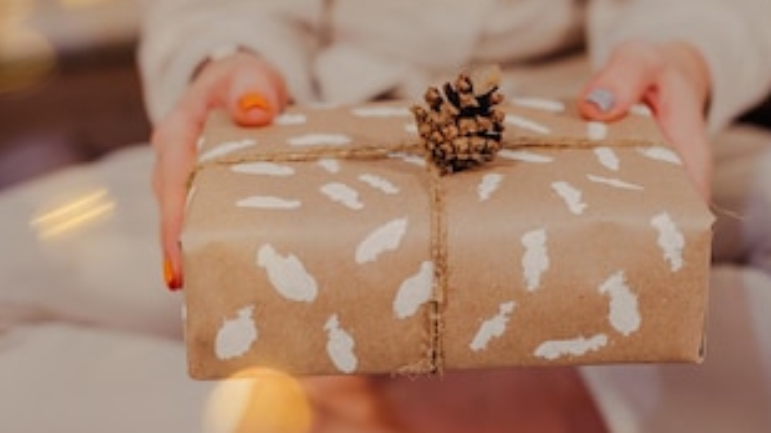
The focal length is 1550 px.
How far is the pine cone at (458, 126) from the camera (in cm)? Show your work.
Edges: (462, 69), (462, 171)
Physical size ~ 4.8 cm
Apparent size = 171 - 69 = 102 px
Depth = focal length * physical size / apparent size = 1550 * 4.8 / 102 = 72.9 cm
